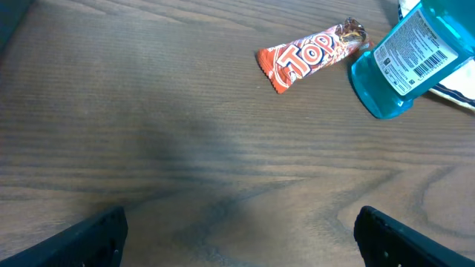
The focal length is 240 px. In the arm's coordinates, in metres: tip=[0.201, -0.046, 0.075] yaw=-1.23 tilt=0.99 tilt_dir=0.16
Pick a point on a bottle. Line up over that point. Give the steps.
Bottle: at (426, 48)
Where the gripper would land: (204, 240)
Offset right in the picture ≈ 0.169 m
Offset up in the picture ≈ 0.149 m
Picture right, in the arm's axes = (cos(yaw), sin(yaw)) = (cos(-1.23), sin(-1.23)) = (0.334, -0.942)
Picture up, in the arm's axes = (-sin(yaw), cos(yaw)) = (0.942, 0.334)
Move = offset right × picture right + offset up × picture up = 0.169 × (0.334, -0.942) + 0.149 × (0.942, 0.334) = (0.197, -0.109) m
New position = tip + move = (0.201, -0.046) + (0.197, -0.109) = (0.398, -0.155) m
Length of the move = √(0.197² + (-0.109)²) = 0.225 m
Lined up already (within 0.02 m)? 0.225 ≥ 0.02, so no
